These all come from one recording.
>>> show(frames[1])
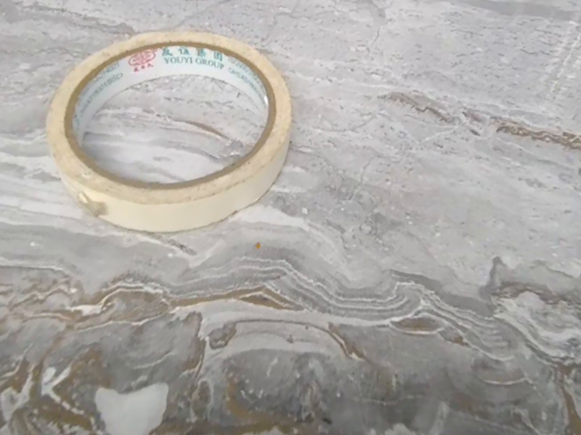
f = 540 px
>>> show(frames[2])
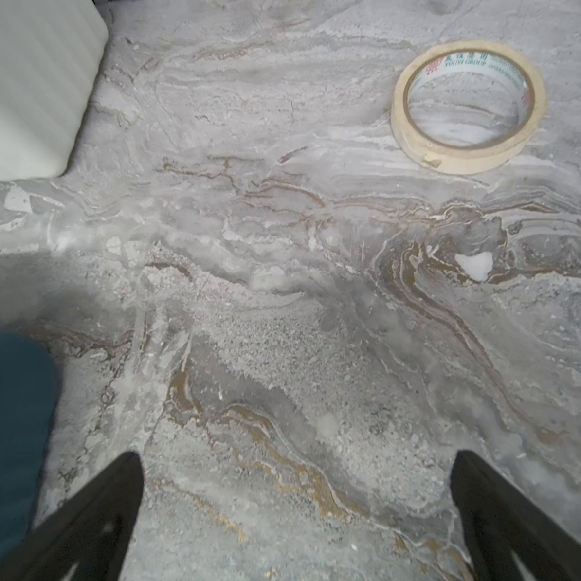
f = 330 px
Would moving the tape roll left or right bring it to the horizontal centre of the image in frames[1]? right
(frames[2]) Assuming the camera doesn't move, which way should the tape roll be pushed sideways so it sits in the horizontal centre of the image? left
